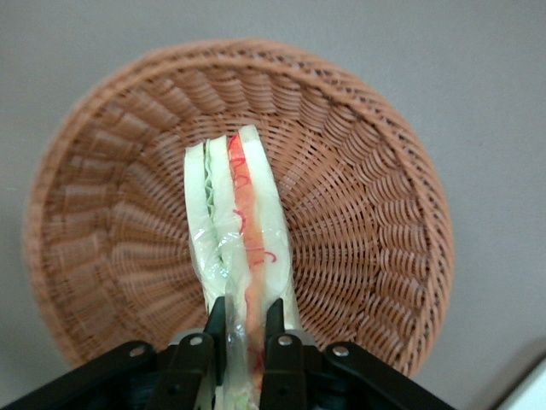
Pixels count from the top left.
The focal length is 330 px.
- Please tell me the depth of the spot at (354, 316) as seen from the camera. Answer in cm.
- 26.1 cm or so.
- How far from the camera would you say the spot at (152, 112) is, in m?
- Somewhere near 0.230 m.
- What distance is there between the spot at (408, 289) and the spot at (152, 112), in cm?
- approx 21.7 cm
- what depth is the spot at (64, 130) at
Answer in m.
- It's roughly 0.212 m from the lens.
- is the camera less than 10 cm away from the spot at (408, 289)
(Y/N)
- N
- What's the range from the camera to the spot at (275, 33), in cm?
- That's 24.9 cm.
